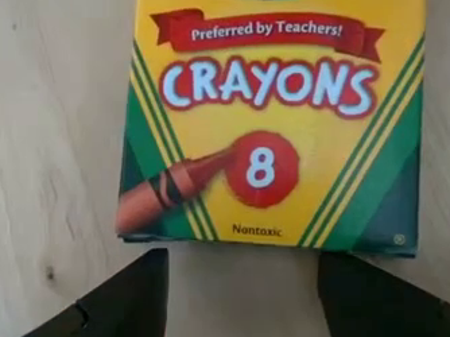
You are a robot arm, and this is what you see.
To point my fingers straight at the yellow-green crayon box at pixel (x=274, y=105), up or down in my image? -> Up
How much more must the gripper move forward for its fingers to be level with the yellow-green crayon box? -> 0.7 cm
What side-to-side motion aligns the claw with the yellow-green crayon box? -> Right: 0.5 cm
